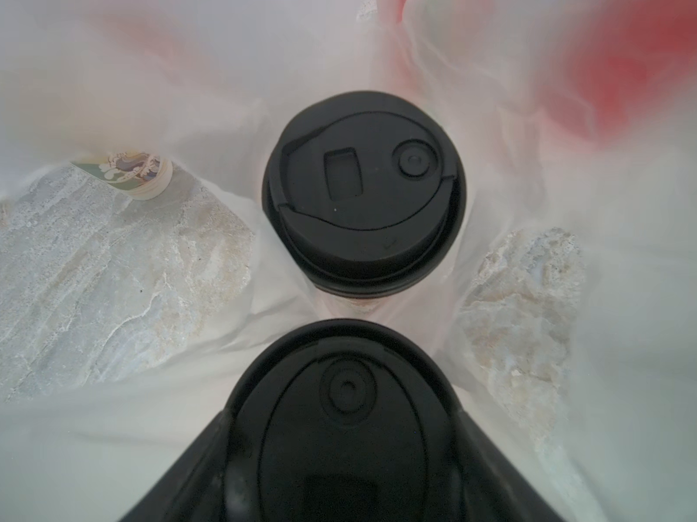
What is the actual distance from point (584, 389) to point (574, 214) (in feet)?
0.52

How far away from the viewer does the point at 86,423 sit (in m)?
0.27

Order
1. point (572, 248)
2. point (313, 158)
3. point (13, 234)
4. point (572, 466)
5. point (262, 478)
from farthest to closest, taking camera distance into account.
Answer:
point (13, 234) → point (572, 248) → point (572, 466) → point (313, 158) → point (262, 478)

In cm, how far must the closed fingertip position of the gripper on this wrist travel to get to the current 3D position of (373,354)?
2.4

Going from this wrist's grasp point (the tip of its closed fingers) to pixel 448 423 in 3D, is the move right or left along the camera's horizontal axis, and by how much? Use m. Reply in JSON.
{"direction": "right", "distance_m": 0.029}

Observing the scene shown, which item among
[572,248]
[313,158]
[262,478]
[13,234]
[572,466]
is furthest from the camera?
[13,234]

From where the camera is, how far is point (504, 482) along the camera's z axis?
0.212ft

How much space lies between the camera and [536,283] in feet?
0.93

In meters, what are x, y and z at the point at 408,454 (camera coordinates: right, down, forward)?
(0.017, 0.052, 0.085)

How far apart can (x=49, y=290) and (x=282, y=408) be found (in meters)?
0.36

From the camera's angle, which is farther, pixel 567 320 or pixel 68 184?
pixel 68 184

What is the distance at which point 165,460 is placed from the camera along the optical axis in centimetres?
26.0

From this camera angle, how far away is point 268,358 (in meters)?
0.10

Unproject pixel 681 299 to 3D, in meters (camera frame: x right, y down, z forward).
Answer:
(0.312, 0.033, 0.273)

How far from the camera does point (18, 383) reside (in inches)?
11.17

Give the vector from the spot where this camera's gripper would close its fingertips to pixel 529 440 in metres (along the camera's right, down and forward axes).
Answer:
(0.155, 0.093, 0.155)

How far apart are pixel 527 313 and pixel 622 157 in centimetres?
19.9

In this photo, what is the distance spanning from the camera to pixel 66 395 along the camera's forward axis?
27.9 centimetres

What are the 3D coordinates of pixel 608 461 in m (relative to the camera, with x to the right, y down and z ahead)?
(0.217, 0.156, 0.243)

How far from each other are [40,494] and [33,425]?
0.06m

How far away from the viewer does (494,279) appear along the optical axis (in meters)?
0.29

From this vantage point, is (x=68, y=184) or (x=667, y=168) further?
(x=68, y=184)

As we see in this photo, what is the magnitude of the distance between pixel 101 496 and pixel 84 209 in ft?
0.89

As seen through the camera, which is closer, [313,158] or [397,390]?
[397,390]

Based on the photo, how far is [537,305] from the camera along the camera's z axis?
0.913 feet

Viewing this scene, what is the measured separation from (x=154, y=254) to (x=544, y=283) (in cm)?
39.8

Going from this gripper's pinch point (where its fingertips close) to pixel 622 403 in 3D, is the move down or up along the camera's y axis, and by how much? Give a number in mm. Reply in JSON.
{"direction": "down", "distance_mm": 65}
